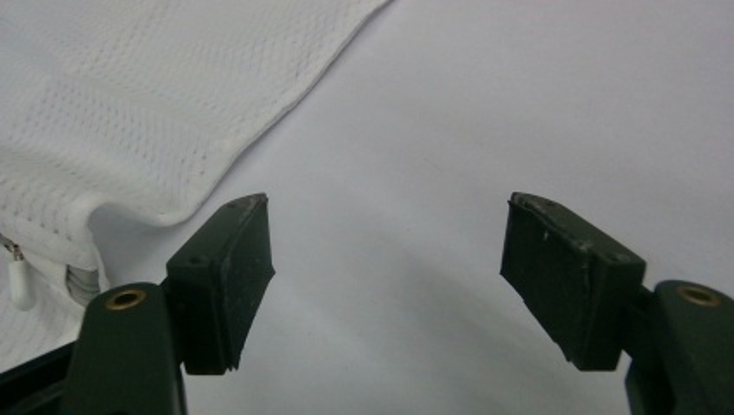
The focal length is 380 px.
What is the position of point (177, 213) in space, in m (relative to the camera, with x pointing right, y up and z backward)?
(-0.084, -0.002, -0.167)

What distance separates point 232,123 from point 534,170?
14.7 centimetres

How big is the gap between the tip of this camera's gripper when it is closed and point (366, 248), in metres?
0.046

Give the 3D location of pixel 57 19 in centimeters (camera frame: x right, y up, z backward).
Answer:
(-22.4, 13.8, -27.2)

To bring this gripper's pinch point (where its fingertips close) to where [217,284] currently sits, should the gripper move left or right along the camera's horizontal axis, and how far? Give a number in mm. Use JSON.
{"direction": "left", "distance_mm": 36}

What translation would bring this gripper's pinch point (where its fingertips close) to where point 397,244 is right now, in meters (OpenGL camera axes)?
(0.004, -0.007, -0.043)

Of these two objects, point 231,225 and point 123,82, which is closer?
point 231,225

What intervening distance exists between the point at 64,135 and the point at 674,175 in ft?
0.976

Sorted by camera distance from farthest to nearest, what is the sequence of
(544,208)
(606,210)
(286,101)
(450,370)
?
(286,101) > (606,210) > (450,370) > (544,208)

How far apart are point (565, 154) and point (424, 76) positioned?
81 millimetres

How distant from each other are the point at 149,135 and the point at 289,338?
13.3cm

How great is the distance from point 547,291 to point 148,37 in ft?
0.911

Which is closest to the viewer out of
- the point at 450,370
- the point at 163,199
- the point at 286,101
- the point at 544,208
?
the point at 544,208

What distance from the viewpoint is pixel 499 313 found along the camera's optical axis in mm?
136

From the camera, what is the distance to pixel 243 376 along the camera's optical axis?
0.138 metres

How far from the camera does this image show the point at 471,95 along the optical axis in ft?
0.622

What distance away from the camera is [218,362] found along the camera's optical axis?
7.2 centimetres

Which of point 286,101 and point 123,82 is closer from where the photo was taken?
point 286,101

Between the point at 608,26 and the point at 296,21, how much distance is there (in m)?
0.175

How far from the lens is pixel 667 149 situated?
0.158m

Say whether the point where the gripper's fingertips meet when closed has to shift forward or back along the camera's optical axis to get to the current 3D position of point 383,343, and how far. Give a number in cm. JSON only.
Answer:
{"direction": "forward", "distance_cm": 2.4}

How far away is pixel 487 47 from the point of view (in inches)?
8.06

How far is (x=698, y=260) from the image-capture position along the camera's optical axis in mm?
135

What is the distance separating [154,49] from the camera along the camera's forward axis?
0.775 ft

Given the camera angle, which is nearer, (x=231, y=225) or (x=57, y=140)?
(x=231, y=225)

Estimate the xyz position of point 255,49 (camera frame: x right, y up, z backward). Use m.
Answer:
(-0.066, 0.096, -0.225)

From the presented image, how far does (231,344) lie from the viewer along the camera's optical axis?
0.237 feet
